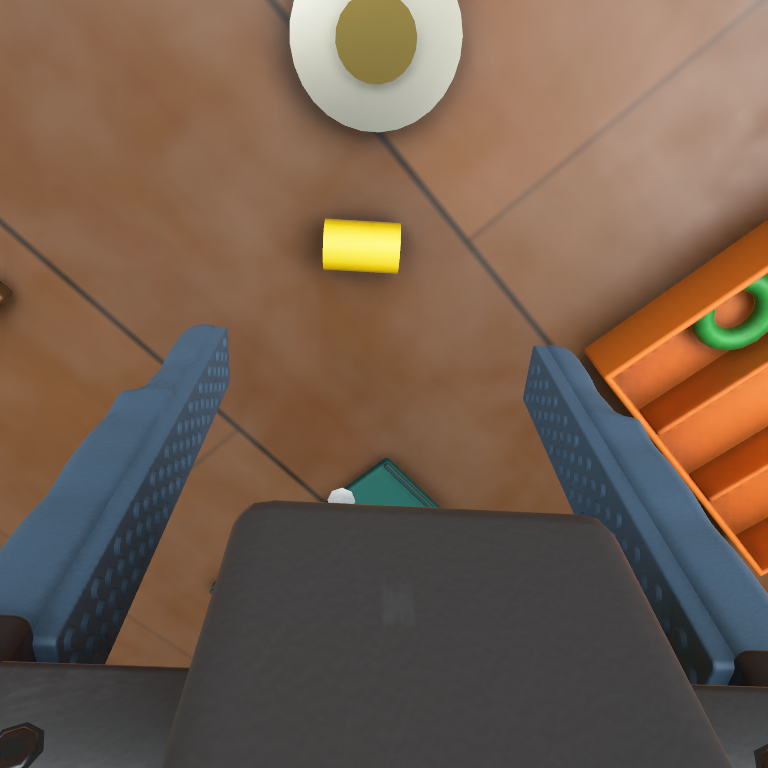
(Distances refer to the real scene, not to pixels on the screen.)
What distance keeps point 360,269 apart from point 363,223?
1.8 centimetres

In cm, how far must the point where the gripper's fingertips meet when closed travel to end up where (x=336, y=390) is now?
12.6

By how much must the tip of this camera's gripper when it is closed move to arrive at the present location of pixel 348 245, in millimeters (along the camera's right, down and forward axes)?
(-13, -48, 72)

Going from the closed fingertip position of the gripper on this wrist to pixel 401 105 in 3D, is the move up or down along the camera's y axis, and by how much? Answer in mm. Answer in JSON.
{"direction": "up", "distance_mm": 95}

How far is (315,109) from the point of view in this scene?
9.28 inches

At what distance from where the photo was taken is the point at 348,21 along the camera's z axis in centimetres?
20.9

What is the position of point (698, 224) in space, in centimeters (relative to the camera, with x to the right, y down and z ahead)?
(13.1, -6.7, 25.8)

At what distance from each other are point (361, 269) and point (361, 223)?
18 millimetres

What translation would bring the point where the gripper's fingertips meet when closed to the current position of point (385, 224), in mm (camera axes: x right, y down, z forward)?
(2, -57, 76)

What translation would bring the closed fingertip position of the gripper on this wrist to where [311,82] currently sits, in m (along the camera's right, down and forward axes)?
(-0.025, -0.102, 0.052)

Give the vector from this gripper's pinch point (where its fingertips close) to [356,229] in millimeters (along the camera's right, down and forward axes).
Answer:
(-10, -55, 73)

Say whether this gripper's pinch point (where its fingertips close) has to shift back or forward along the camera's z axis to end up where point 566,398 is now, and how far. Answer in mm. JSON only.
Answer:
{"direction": "back", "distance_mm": 29}

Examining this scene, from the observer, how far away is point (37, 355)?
281mm

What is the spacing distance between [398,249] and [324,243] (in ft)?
0.095

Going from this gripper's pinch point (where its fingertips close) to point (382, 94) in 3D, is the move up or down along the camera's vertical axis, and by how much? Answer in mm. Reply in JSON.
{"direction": "up", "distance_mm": 99}

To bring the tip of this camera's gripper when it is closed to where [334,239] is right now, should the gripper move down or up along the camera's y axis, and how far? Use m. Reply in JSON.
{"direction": "up", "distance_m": 0.050}

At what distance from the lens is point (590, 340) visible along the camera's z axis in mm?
282

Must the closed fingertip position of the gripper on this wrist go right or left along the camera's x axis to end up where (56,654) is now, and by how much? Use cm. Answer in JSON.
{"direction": "left", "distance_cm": 3.9}

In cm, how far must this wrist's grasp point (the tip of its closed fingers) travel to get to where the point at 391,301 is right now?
10.8

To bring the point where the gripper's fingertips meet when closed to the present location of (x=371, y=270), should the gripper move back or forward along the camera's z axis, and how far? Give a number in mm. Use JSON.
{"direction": "forward", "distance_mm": 80}
